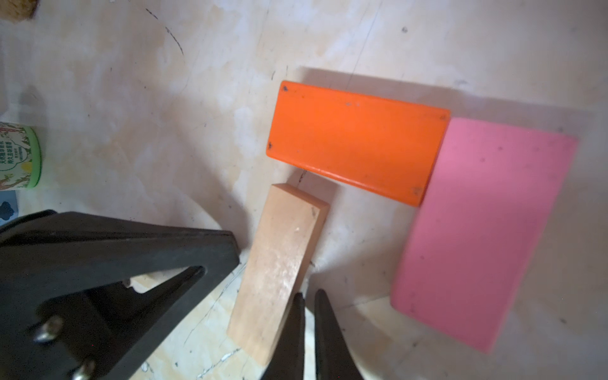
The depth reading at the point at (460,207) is 2.4 inches.
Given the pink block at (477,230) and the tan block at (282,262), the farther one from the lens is the tan block.
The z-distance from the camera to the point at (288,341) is 2.7 inches.
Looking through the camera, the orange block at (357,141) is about 2.9 inches away.
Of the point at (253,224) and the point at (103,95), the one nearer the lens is the point at (253,224).
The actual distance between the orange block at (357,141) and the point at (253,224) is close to 2.6 inches.
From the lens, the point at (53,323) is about 2.9 inches away.
